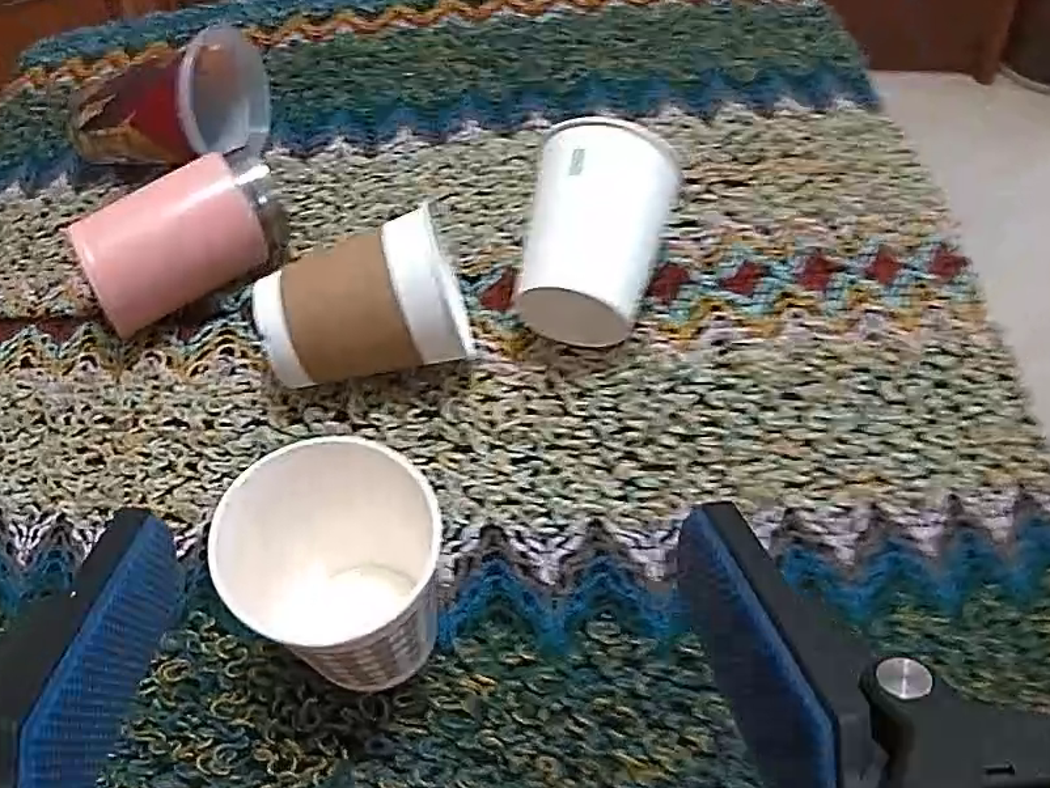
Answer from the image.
width (the white paper cup @ [610, 177]) - 58 mm
width across the pink tumbler - 62 mm
the white paper cup @ [610, 177] maximum length - 102 mm
the pink tumbler maximum length - 100 mm
